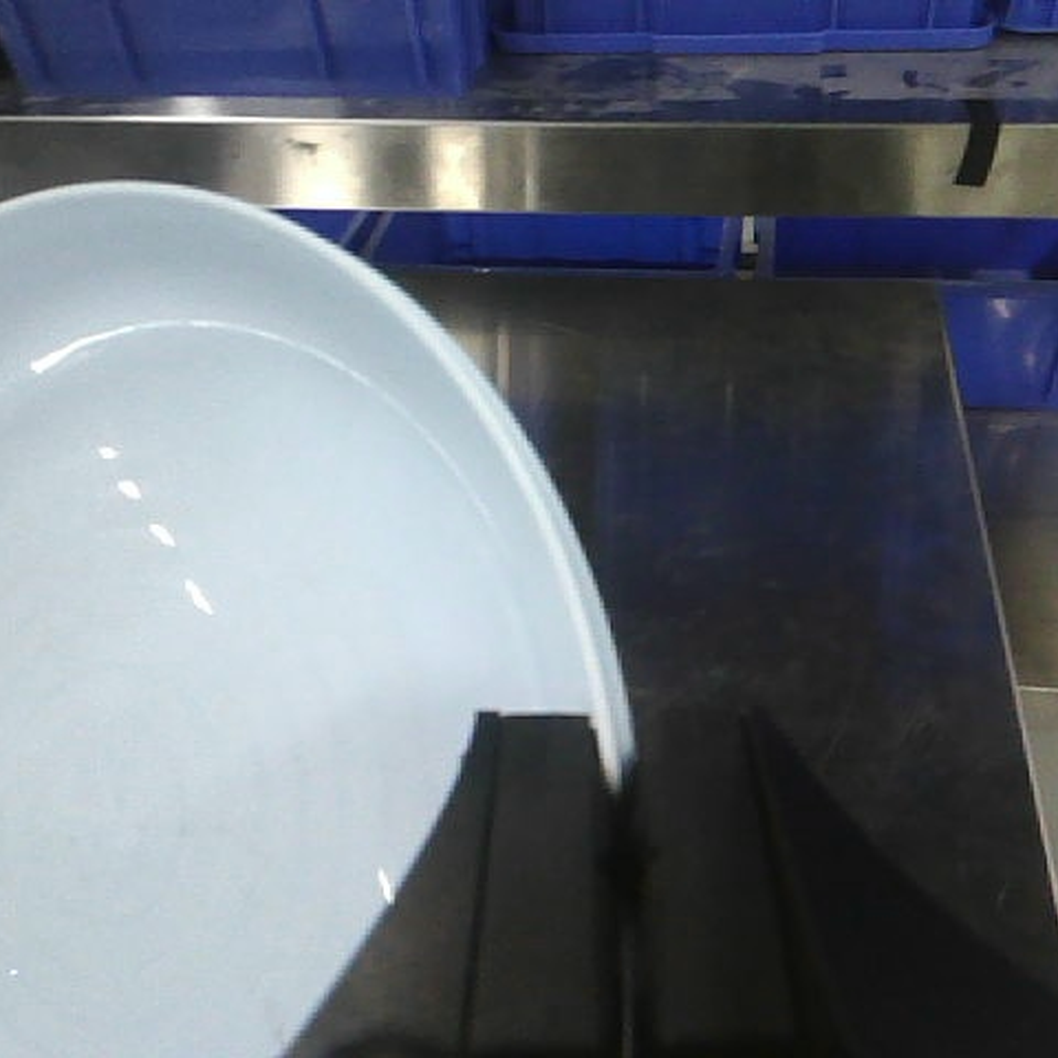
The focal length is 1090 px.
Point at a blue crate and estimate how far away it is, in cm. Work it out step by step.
Pixel: (71, 45)
Edge pixels: (7, 48), (483, 48)
Size in the image = 483 - 7 = 476 px
True size: about 29.8 cm
Distance = focal length * true size / size in the image = 1090 * 29.8 / 476 = 68.2 cm
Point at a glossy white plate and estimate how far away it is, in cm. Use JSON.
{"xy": [243, 541], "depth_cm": 17.1}
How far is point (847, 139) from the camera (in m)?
0.622
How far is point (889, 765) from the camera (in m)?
0.413
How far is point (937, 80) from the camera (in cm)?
68.7
